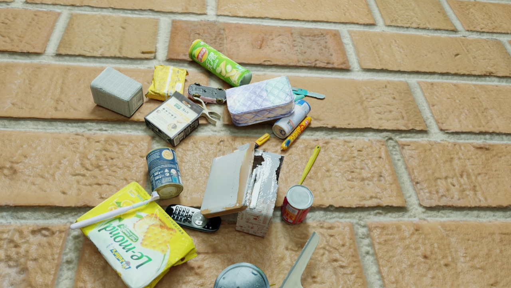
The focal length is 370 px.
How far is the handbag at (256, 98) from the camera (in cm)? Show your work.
Edge pixels: (227, 108), (292, 94)
Real size ≈ 19.5 cm
Size in pixels = √((292 - 227)² + (108 - 94)²) = 66 px
Distance = focal length × real size / size in pixels = 370 × 19.5 / 66 = 109.3 cm
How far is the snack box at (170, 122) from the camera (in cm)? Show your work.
Edge pixels: (156, 133), (193, 101)
Real size ≈ 13.8 cm
Size in pixels = √((193 - 156)² + (133 - 101)²) = 49 px
Distance = focal length × real size / size in pixels = 370 × 13.8 / 49 = 104.2 cm
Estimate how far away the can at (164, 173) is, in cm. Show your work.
Edge pixels: (159, 147), (170, 198)
Real size ≈ 12.9 cm
Size in pixels = √((170 - 159)² + (198 - 147)²) = 52 px
Distance = focal length × real size / size in pixels = 370 × 12.9 / 52 = 91.8 cm
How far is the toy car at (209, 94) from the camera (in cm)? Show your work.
Edge pixels: (187, 89), (226, 98)
Real size ≈ 11.9 cm
Size in pixels = √((226 - 187)² + (98 - 89)²) = 40 px
Distance = focal length × real size / size in pixels = 370 × 11.9 / 40 = 110.1 cm
